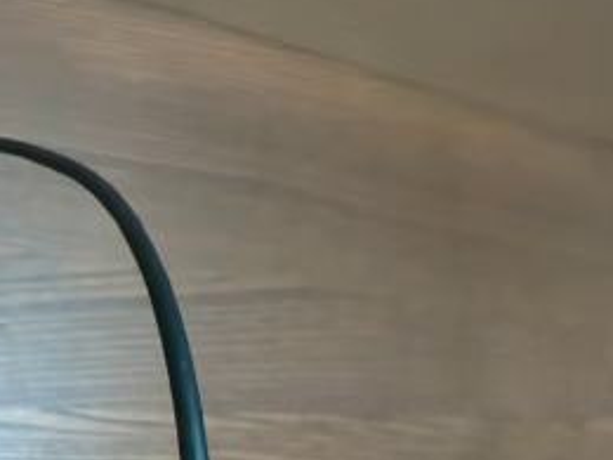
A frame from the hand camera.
The point at (534,74) has a depth from the camera of 92 cm.
The point at (55,86) lies at roughly 63 cm from the camera.
Relative to the camera, the point at (559,24) sits at a depth of 84 cm.
The camera sees the point at (394,149) at a depth of 85 cm.
Between the point at (328,166) and the point at (592,300), the lens is nearest to the point at (328,166).
The distance from the camera to the point at (194,215) is 67 cm.
In the real scene, the point at (534,74) and the point at (394,149) are separated by 20 cm, point to point.
